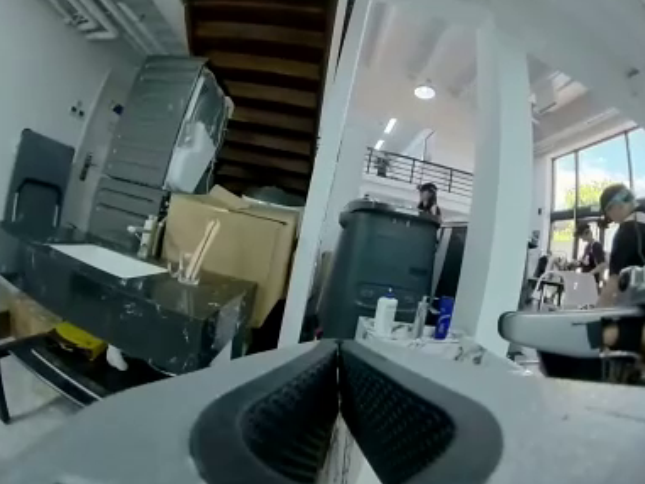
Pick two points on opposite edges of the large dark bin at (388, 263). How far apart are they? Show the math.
Real size: about 56.1 cm
Edges: (332, 265), (431, 289)
Size in the image = sqrt((431 - 332)^2 + (289 - 265)^2) = 102 px
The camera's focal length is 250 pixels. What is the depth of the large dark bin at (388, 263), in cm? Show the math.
Depth = focal length * real size / size in the image = 250 * 56.1 / 102 = 137.5 cm
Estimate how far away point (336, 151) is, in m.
1.27
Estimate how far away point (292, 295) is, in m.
1.19
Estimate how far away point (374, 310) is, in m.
1.27
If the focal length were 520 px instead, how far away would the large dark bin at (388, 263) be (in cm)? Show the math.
Depth = focal length * real size / size in the image = 520 * 56.1 / 102 = 286.0 cm
